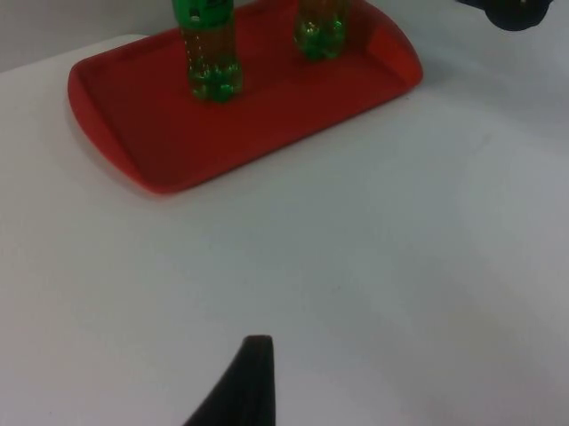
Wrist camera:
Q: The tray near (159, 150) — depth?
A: 0.564 m
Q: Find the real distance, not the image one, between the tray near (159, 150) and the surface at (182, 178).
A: 0.053 m
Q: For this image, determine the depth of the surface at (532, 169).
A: 0.545 m
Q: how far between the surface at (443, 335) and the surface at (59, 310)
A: 0.309 m
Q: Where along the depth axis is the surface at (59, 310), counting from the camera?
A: 0.447 m
